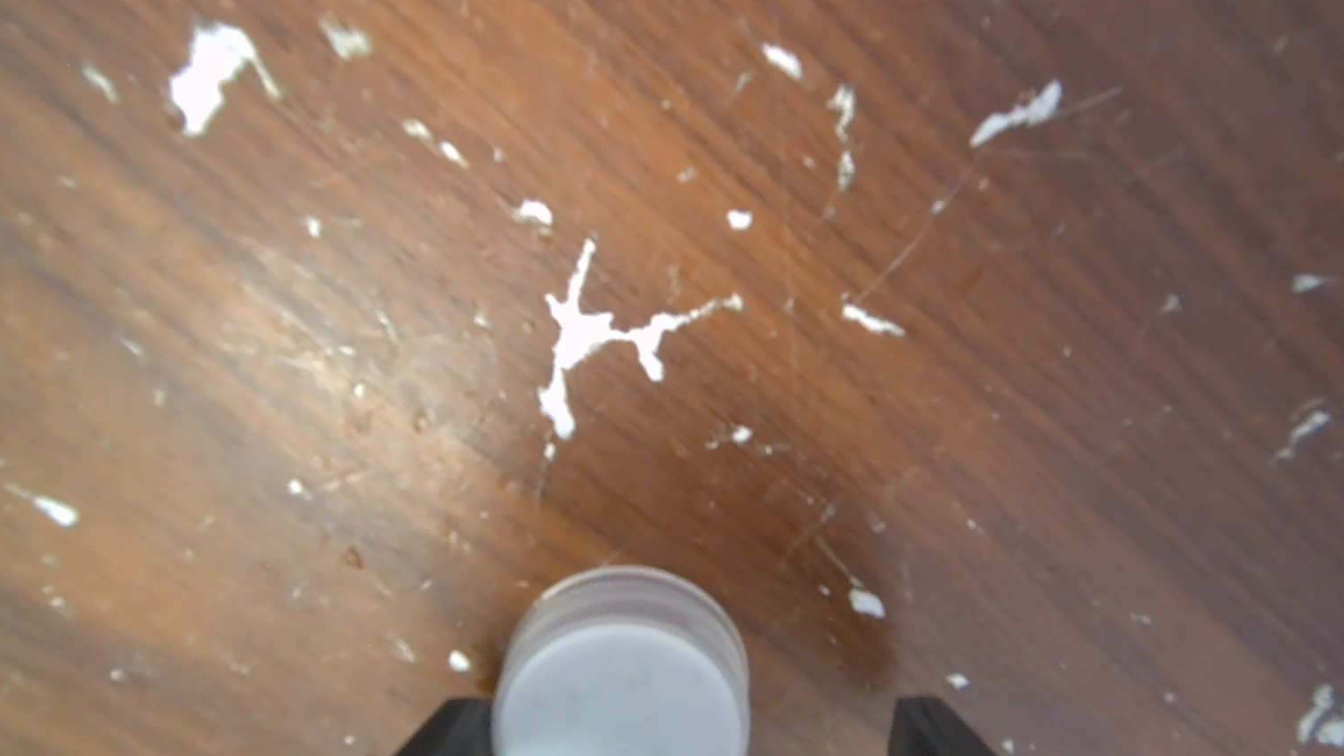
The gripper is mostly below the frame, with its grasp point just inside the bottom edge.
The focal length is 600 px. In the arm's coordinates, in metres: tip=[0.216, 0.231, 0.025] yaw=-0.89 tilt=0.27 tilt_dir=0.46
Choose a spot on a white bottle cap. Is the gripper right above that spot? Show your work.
White bottle cap: pixel (622, 700)
Going straight down, the gripper lands at: (670, 732)
Error right in the picture ≈ -0.007 m
Error up in the picture ≈ 0.008 m
Picture right, in the arm's axes = (cos(yaw), sin(yaw)) = (cos(-0.89), sin(-0.89)) = (0.629, -0.777)
Picture up, in the arm's axes = (-sin(yaw), cos(yaw)) = (0.777, 0.629)
Move = error right × picture right + error up × picture up = -0.007 × (0.629, -0.777) + 0.008 × (0.777, 0.629) = (0.002, 0.010) m
New position = tip + move = (0.216, 0.231) + (0.002, 0.010) = (0.218, 0.241) m
Length of the move = √(0.002² + 0.010²) = 0.010 m
Lined up (within 0.02 m)? 0.010 < 0.02, so yes
